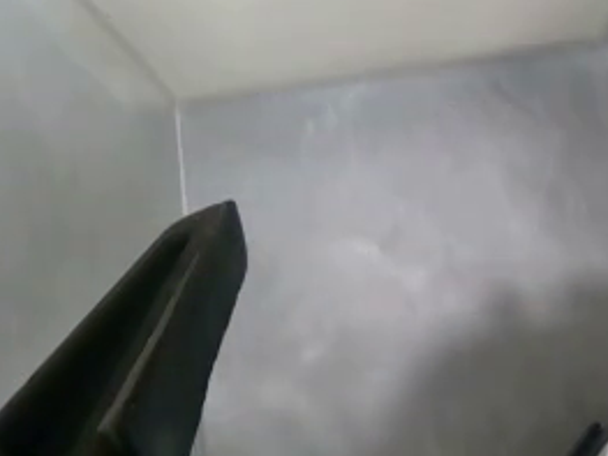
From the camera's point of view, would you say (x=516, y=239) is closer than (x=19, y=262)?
No

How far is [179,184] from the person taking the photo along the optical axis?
80.5 cm

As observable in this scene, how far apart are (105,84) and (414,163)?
29.5 cm

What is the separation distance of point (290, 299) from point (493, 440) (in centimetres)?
24.4

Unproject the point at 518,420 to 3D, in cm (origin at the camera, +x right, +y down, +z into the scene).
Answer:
(20.4, 18.5, 69.1)

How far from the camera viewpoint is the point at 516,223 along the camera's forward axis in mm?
739

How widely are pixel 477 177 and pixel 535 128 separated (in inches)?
3.17

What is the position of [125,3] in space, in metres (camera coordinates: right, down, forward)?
(-0.117, -0.152, 0.559)

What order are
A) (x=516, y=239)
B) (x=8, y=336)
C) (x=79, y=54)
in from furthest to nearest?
1. (x=516, y=239)
2. (x=79, y=54)
3. (x=8, y=336)

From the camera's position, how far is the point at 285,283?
0.774 meters

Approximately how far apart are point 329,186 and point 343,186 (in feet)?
0.046

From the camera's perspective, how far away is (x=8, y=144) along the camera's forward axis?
522 mm

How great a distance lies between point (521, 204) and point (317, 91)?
0.798 ft

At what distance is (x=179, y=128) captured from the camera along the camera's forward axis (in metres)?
0.825

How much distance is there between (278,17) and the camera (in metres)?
0.589

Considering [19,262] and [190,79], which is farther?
[190,79]

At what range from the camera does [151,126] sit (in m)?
0.760

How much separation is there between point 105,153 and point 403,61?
25.9 cm

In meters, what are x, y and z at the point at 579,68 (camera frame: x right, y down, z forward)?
(0.289, -0.170, 0.764)

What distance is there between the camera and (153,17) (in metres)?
0.580

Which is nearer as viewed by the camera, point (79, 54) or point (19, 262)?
point (19, 262)

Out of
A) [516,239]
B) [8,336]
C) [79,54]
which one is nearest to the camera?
[8,336]

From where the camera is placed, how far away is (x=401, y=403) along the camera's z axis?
2.362 feet
